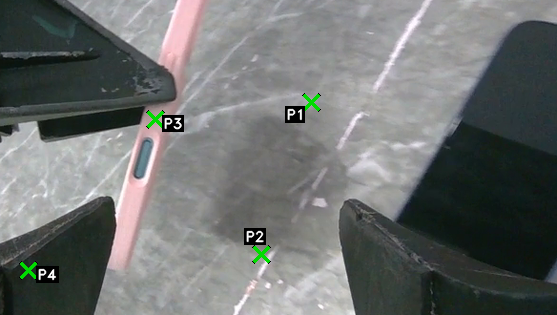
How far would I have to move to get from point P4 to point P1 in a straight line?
22.2cm.
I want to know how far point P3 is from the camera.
18.0cm.
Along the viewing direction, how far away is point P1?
28.5cm.
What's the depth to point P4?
8.6cm.
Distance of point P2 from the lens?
26.5cm.
